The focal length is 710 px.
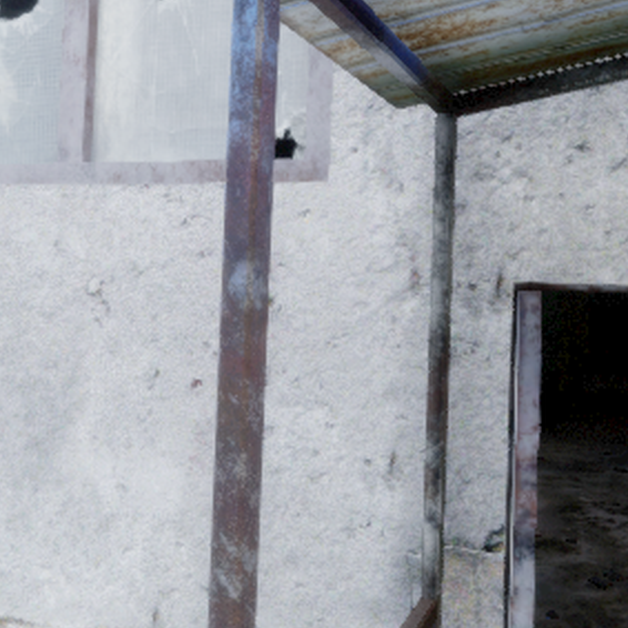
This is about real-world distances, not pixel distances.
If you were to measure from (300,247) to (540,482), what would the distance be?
5.81 metres

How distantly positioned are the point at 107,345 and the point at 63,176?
85cm

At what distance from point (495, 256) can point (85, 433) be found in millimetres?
2090

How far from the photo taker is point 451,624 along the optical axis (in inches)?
112

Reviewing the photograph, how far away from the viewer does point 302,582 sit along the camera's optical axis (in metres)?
3.13

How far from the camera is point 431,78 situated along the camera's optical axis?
7.81 ft

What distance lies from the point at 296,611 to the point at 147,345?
4.37 feet

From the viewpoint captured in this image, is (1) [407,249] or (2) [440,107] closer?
(2) [440,107]

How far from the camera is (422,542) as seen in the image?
276cm

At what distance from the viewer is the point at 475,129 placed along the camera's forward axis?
8.97 feet

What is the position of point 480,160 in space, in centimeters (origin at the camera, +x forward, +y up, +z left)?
(273, 62, -67)

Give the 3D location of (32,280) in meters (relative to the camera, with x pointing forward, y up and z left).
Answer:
(3.72, 0.18, 1.29)

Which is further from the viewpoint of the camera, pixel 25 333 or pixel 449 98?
pixel 25 333

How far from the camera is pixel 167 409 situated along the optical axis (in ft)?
11.2

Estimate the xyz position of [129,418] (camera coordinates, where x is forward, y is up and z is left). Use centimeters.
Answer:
(349, -46, 79)

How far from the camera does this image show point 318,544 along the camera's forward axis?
3.09 meters

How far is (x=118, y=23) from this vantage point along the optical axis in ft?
45.7

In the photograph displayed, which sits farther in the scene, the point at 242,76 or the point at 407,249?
the point at 407,249

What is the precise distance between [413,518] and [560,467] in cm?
624

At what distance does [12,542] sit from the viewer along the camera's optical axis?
3.80 meters

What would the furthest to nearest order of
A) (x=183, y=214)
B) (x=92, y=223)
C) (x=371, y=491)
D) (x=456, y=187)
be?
(x=92, y=223) → (x=183, y=214) → (x=371, y=491) → (x=456, y=187)

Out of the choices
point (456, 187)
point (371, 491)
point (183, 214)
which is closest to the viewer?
point (456, 187)

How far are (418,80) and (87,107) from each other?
1.96 m
